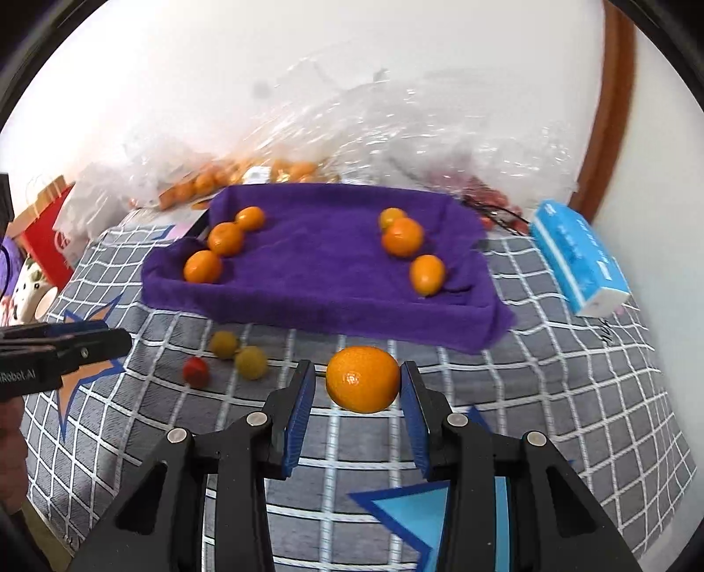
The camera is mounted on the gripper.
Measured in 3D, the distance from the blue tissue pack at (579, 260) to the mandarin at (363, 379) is 11.3 inches.
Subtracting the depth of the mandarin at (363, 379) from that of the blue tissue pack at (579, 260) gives 4.8 inches.
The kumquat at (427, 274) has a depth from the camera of 9.5 inches.
